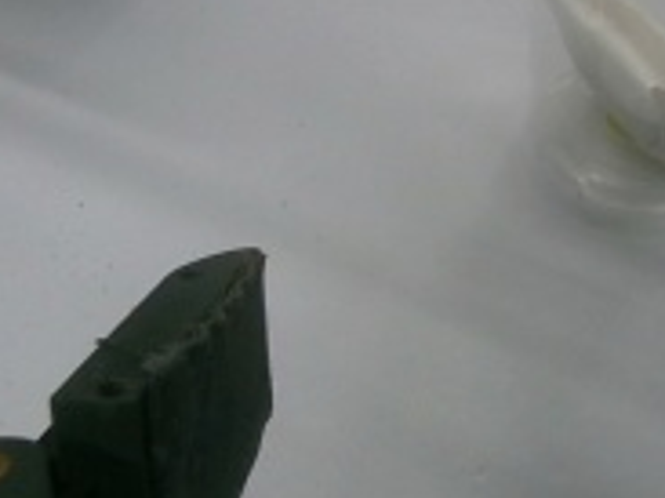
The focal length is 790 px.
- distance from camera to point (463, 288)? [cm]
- 16 cm.
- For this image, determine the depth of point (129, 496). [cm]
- 7 cm.
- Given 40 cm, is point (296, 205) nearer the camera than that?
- Yep.
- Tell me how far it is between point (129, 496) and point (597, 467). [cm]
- 9 cm.
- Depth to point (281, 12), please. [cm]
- 21 cm.
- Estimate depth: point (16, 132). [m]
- 0.20 m.
